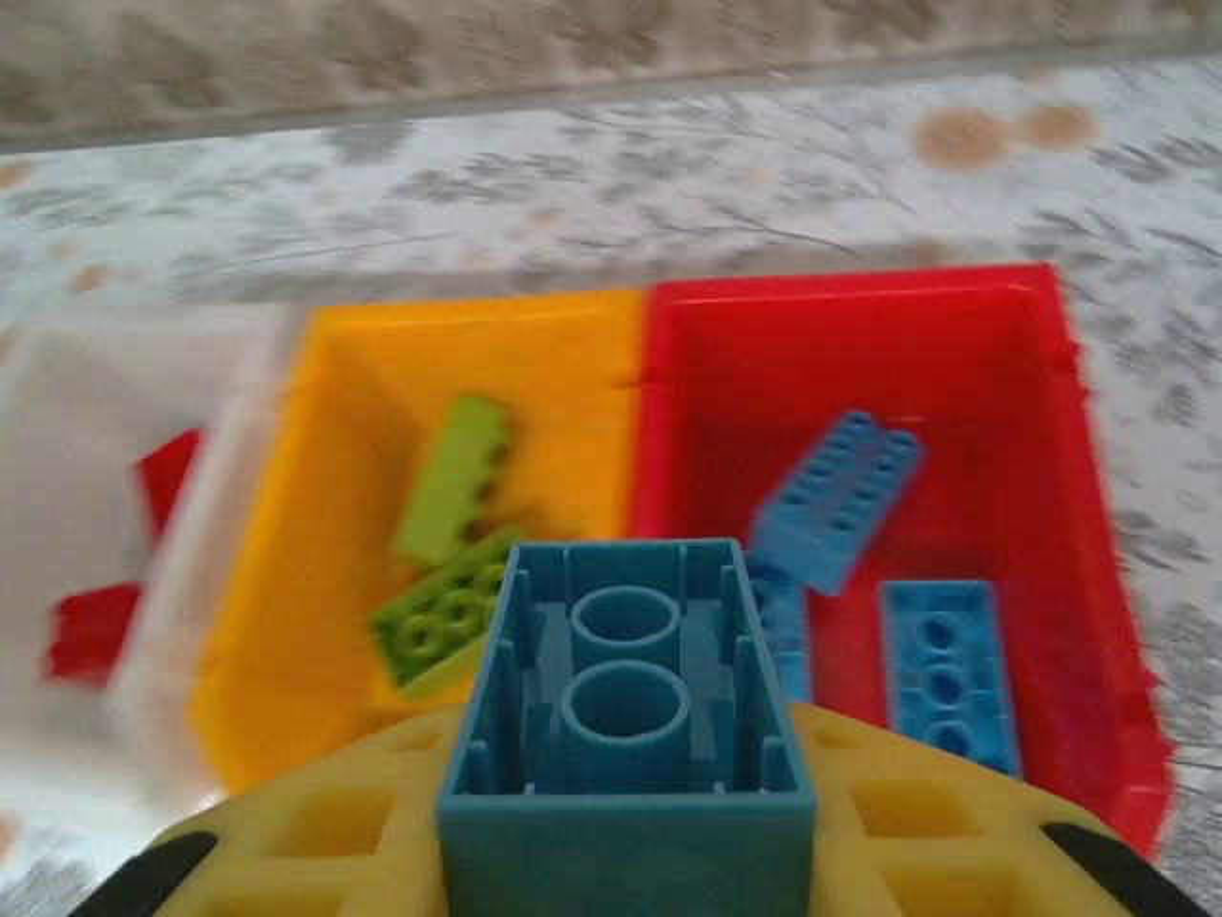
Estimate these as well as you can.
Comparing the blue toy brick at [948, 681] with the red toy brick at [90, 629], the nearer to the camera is the blue toy brick.
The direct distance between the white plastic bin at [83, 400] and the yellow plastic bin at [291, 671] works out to 16 cm.
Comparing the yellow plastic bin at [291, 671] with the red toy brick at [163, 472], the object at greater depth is the red toy brick.
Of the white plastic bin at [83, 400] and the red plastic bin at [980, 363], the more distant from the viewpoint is the white plastic bin.
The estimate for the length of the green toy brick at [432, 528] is 6 cm.
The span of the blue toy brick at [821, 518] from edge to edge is 3 cm.
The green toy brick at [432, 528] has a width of 2 cm.
